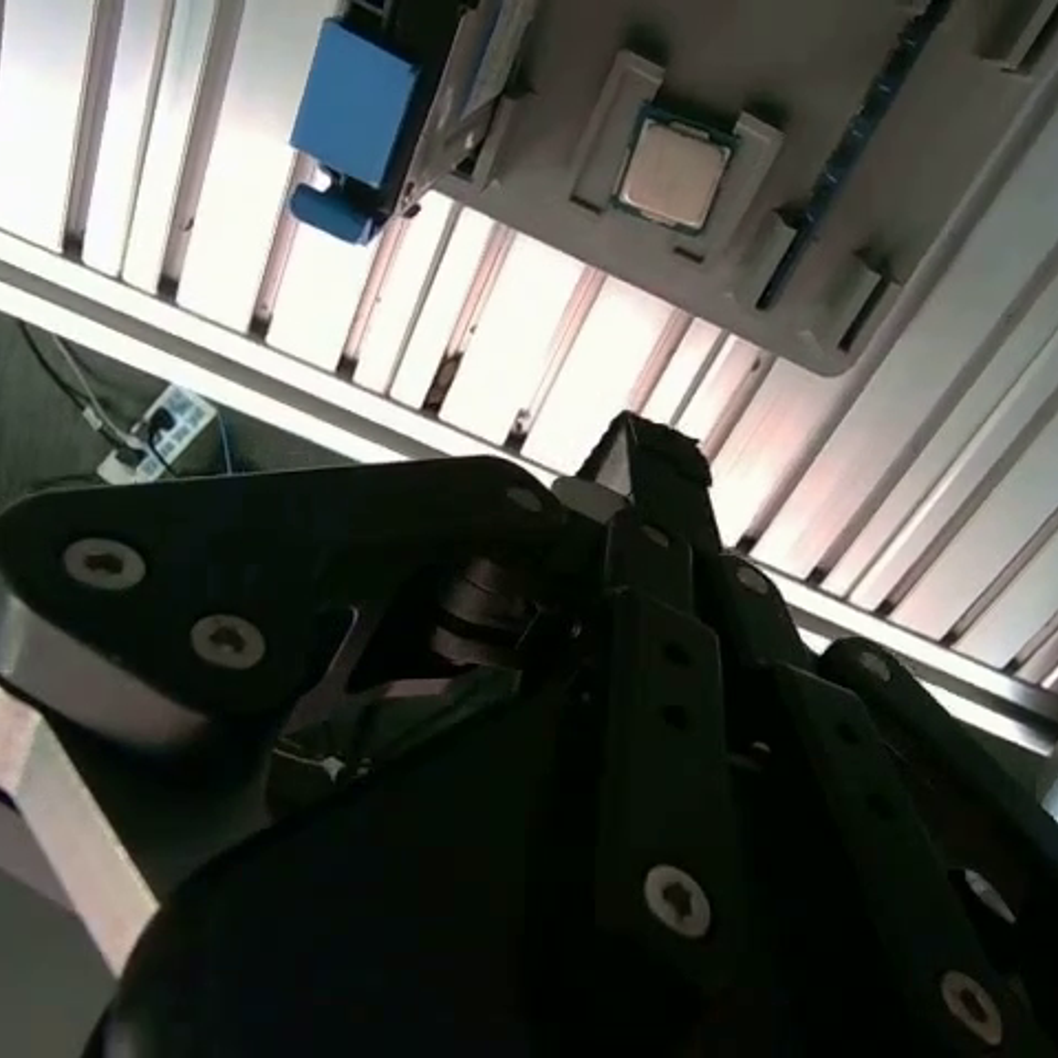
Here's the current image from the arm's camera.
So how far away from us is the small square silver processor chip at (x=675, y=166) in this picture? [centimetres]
31 centimetres
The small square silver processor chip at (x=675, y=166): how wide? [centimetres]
3 centimetres
